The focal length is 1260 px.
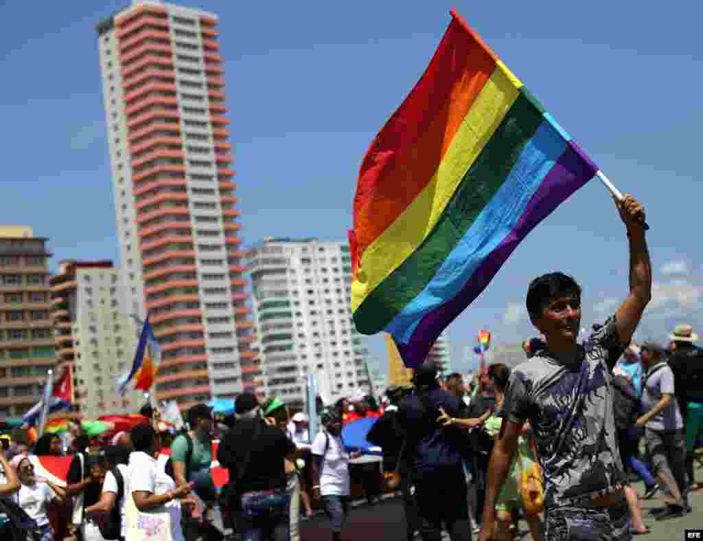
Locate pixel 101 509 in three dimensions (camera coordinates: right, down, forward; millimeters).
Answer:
(-2005, 1920, 10125)

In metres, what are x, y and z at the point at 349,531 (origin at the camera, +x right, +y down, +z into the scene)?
(-0.03, 3.65, 17.66)

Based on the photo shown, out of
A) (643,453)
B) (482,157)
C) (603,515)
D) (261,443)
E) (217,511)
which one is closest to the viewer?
(603,515)

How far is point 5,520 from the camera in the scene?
342 inches

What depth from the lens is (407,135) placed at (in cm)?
835

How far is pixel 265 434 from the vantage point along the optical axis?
982 cm

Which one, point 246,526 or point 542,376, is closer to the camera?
point 542,376

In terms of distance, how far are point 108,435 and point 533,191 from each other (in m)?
15.2

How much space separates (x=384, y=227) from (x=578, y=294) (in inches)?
133

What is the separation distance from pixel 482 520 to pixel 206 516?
821cm

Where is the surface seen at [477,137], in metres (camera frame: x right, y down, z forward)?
(0.78, -0.82, 7.80)

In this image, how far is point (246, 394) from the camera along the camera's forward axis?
33.4 feet

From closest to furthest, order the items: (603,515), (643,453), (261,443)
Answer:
(603,515) < (261,443) < (643,453)

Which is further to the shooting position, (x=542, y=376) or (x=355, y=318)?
(x=355, y=318)

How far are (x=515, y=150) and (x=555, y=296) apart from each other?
2.36m

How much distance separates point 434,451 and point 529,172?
343 cm

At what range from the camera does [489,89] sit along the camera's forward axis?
24.9 feet

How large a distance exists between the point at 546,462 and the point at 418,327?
2943mm

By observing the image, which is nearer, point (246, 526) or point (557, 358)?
point (557, 358)

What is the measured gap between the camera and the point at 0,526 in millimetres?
8672

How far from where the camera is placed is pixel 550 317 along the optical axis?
5176 millimetres

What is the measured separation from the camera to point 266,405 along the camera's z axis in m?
11.8

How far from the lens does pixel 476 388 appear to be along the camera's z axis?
61.6 feet
